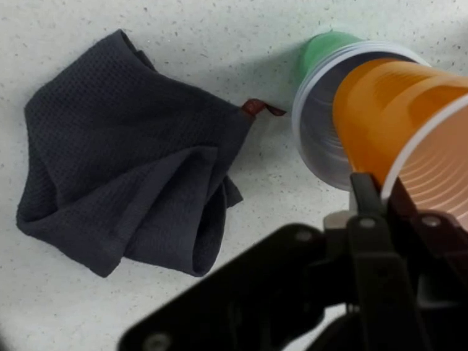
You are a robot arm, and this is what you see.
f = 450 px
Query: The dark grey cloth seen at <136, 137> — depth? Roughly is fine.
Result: Around 0.37m
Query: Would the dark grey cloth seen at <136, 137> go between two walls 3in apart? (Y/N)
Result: N
